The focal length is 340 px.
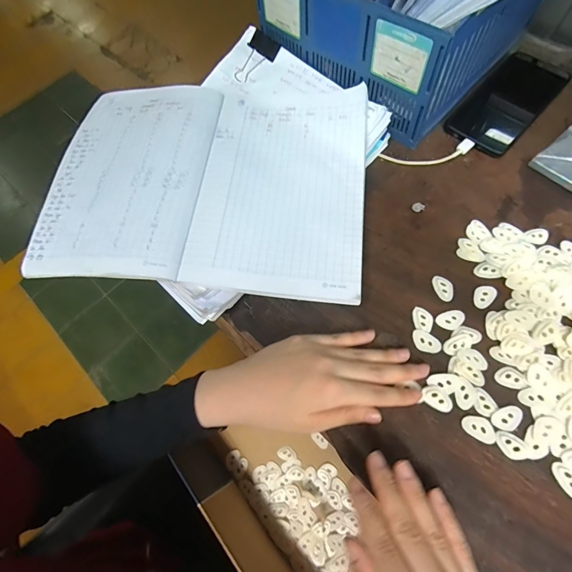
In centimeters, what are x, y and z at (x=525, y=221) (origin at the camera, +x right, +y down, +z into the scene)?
(24.7, -6.7, 35.4)

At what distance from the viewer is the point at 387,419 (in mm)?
293

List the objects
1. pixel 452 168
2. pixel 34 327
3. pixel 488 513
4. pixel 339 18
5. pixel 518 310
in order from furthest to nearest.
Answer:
pixel 34 327
pixel 452 168
pixel 339 18
pixel 518 310
pixel 488 513

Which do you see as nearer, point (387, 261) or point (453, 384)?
point (453, 384)

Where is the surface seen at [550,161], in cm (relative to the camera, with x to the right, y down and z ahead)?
(28.1, -13.2, 36.4)

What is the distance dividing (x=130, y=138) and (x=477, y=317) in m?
0.41

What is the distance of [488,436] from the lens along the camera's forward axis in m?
0.28

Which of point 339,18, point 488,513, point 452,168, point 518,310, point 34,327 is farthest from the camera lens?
point 34,327

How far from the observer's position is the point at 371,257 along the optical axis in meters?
0.35

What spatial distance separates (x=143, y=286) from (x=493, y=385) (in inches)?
40.76

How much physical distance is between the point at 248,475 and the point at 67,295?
94.7 centimetres

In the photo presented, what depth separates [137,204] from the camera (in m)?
0.34

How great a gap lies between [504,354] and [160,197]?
0.35 m

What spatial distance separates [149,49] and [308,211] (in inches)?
68.65

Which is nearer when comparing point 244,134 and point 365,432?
point 365,432

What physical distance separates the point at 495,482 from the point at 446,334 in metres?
0.12

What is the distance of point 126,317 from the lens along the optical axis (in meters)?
1.15

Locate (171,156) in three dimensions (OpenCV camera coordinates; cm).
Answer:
(-12.2, -13.8, 36.5)

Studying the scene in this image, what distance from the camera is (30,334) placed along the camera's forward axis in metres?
1.14

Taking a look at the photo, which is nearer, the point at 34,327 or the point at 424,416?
the point at 424,416

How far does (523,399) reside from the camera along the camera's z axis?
0.29 m

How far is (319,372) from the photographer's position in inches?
10.66

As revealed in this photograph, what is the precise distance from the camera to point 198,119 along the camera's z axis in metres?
0.39
